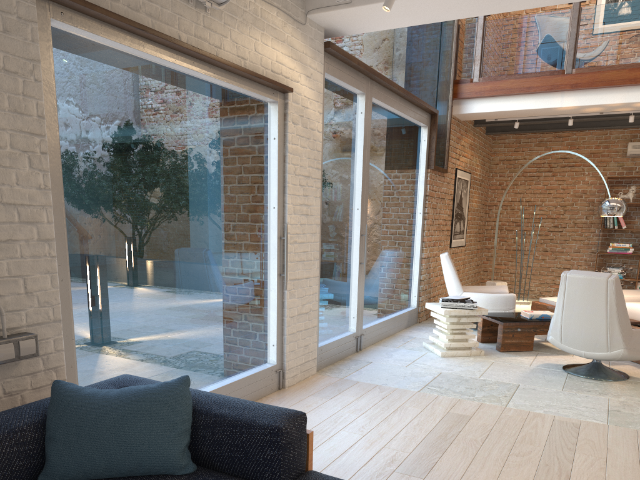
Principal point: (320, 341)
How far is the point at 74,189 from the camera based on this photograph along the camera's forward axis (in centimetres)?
265

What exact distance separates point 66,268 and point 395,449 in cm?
211

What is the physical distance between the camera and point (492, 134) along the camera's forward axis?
9520mm

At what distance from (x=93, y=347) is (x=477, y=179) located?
8160 mm

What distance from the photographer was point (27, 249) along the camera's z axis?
2.38 metres

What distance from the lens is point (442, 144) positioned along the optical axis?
24.2ft

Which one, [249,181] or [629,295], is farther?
[629,295]

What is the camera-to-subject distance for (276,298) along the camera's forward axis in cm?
429

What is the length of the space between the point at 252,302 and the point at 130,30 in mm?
1914

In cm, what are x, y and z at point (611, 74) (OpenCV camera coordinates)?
(355, -326, 663)

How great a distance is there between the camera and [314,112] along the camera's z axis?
4.36 m

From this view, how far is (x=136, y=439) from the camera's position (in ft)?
6.62

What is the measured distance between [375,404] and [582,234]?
7.41 metres

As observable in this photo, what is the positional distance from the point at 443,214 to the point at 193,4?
5453mm

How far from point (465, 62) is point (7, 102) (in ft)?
22.3

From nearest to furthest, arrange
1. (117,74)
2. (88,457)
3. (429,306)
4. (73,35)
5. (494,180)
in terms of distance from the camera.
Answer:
1. (88,457)
2. (73,35)
3. (117,74)
4. (429,306)
5. (494,180)

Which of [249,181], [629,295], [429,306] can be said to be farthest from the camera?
[629,295]

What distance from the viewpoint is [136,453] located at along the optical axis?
2.00 m

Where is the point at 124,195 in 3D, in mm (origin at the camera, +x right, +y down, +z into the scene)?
(-1049, -782, 2926)

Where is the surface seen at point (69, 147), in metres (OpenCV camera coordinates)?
(-1.20, -0.93, 2.60)

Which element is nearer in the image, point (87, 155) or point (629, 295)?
point (87, 155)

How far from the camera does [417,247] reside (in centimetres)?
729

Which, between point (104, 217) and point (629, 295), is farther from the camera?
point (629, 295)
